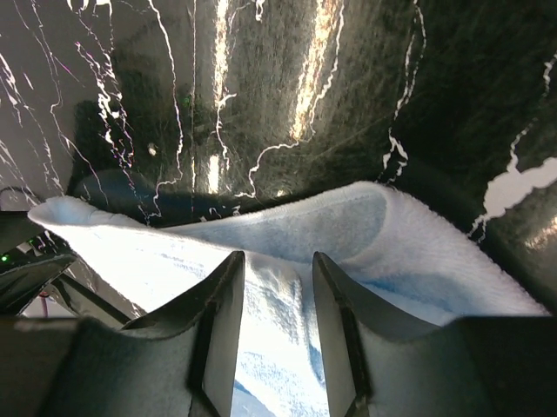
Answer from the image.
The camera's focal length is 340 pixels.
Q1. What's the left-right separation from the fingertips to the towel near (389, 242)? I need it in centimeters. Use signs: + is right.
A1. +4.2

